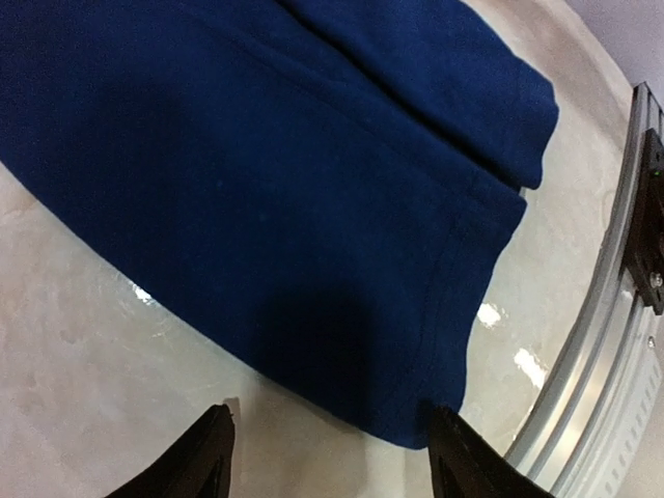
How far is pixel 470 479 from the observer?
0.062m

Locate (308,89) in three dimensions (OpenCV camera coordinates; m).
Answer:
(-0.008, -0.062, 0.134)

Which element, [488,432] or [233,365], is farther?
[488,432]

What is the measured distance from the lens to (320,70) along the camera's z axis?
0.139 m

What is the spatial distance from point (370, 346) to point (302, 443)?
4.3cm

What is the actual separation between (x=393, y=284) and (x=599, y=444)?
0.181m

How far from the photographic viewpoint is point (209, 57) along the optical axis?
0.124m

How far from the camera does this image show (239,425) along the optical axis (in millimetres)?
105

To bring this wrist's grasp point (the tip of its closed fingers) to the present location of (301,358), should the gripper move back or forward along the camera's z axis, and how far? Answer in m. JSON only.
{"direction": "forward", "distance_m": 0.021}

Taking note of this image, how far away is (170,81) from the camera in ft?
0.384

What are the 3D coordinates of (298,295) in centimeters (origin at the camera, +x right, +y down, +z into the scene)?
(-1.0, 1.7, 11.7)

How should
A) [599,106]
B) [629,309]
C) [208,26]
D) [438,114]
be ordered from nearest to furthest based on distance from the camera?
1. [208,26]
2. [438,114]
3. [629,309]
4. [599,106]

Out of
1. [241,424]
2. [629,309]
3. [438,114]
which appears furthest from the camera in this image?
[629,309]

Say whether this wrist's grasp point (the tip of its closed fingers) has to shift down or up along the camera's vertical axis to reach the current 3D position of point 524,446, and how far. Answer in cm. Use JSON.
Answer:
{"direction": "down", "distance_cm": 4.6}

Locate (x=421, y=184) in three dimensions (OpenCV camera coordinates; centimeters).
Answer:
(3.8, -2.4, 13.9)

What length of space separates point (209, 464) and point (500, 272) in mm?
139

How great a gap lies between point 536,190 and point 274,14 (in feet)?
0.529

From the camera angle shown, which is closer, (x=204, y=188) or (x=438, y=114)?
(x=204, y=188)

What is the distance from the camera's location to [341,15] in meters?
0.145

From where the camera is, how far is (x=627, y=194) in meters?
0.206

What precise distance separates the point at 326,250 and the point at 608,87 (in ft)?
1.081

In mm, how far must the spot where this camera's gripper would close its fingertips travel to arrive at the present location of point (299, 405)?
23

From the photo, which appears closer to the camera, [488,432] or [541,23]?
[488,432]

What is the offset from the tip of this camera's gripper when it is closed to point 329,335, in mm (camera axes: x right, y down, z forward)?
(0, -21, 25)

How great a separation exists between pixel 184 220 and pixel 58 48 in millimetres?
101

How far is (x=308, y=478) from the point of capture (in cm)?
10.7

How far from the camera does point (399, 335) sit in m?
0.123
